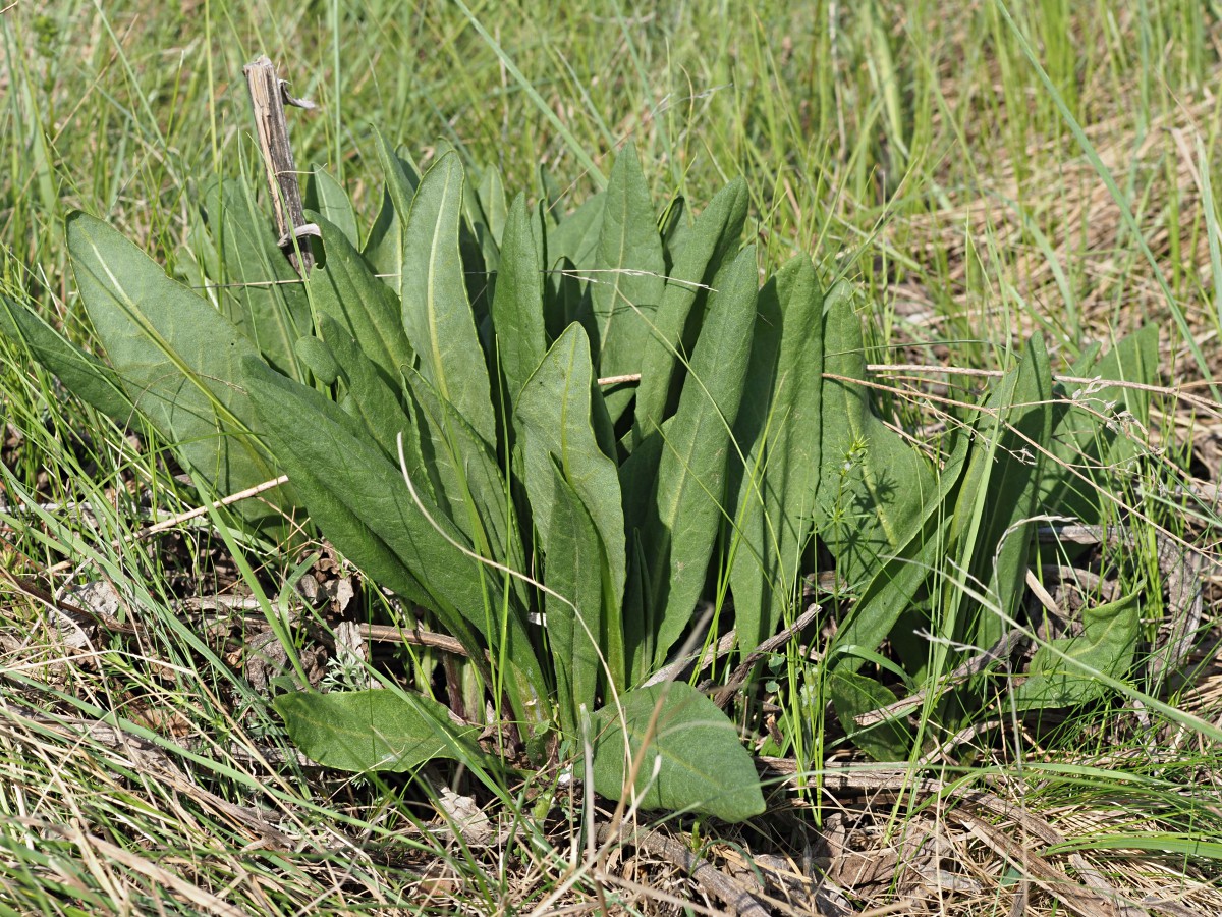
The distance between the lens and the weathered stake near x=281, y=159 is 86 cm.
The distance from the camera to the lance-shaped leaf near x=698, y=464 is 80 cm.
